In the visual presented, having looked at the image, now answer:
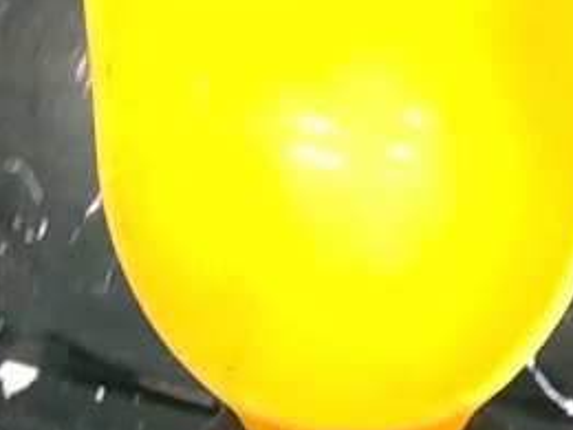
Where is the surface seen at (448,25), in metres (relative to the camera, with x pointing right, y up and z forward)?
(0.018, 0.020, 0.104)

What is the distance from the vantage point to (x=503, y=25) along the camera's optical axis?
104 mm

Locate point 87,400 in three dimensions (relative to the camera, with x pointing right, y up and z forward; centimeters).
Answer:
(-6.0, -5.6, 29.2)

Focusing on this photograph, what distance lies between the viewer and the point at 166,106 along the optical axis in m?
0.109

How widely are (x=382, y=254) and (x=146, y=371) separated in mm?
196

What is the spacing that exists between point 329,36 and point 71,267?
18.6 centimetres

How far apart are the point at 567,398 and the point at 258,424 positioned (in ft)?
0.674

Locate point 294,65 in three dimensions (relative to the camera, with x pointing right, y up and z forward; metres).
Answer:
(0.001, 0.016, 0.106)

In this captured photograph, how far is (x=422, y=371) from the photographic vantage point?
108mm

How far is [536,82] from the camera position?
4.13 inches

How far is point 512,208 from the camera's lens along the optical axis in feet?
0.353

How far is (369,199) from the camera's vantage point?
107 millimetres

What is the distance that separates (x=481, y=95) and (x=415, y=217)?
15 millimetres

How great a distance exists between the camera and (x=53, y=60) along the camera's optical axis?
25.7 cm

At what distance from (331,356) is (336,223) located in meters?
0.015

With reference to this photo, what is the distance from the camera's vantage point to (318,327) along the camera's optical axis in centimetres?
10.9

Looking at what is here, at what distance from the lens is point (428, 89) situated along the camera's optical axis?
0.105 meters
